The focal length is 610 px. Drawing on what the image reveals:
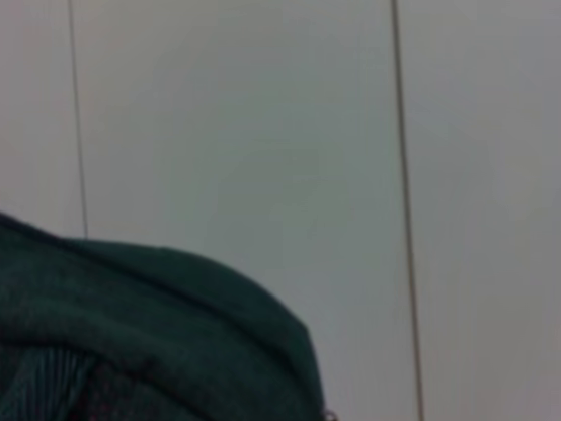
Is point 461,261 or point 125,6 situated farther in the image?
point 125,6

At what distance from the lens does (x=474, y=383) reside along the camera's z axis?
0.438 metres

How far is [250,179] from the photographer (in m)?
0.534

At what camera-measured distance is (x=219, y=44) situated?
0.546m

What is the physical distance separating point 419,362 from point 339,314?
7.2cm

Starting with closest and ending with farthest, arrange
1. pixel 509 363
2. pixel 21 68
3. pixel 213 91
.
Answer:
pixel 509 363 → pixel 213 91 → pixel 21 68

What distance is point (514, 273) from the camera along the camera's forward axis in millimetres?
421

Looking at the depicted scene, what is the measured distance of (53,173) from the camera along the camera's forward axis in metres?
0.686

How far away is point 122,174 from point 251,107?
0.563 feet

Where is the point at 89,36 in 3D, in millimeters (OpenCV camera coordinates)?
(-197, -180, 641)

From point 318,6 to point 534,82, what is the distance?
0.584 ft

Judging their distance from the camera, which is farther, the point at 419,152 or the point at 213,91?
the point at 213,91

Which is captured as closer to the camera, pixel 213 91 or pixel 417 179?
pixel 417 179

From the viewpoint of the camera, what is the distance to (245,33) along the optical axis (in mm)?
530

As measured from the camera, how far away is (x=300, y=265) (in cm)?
51.0

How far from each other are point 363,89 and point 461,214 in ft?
0.402

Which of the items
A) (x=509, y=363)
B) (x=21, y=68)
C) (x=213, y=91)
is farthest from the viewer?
(x=21, y=68)

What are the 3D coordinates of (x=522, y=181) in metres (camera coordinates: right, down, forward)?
(0.164, -0.020, 0.417)

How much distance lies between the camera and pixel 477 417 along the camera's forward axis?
438mm

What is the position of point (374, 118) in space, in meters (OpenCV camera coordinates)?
(0.072, -0.071, 0.472)

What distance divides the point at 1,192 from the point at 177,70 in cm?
31.1

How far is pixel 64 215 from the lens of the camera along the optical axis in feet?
2.226

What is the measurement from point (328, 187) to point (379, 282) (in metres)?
0.086
